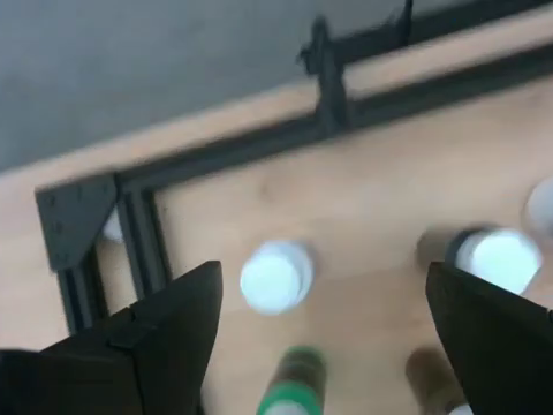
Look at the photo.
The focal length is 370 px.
Compute the depth of pixel (38, 87) in camera coordinates. A rough figure will do. 125 cm
Compute the depth of pixel (216, 297) in camera coordinates. A rough figure will do. 10 cm
Compute the depth of pixel (485, 225) in camera coordinates. A rough figure will do. 24 cm
Compute the depth of pixel (407, 136) in camera coordinates. A rough figure will do. 25 cm
